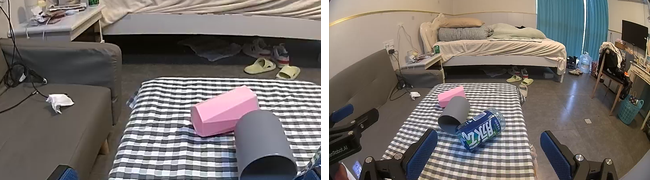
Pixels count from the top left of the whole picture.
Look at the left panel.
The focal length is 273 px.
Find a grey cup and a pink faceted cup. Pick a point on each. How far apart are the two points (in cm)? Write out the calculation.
Grey cup: at (263, 153), depth ≈ 29.0 cm
Pink faceted cup: at (223, 110), depth ≈ 40.1 cm
Difference in the image plane ≈ 5.2 cm
Depth difference = 40.1 − 29.0 = 11.1 cm
Distance = √(difference in the image plane² + depth difference²) = √(5.2² + 11.1²) = 12.3 cm
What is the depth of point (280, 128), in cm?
34.1
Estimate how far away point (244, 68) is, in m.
1.801
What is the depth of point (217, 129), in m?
0.406
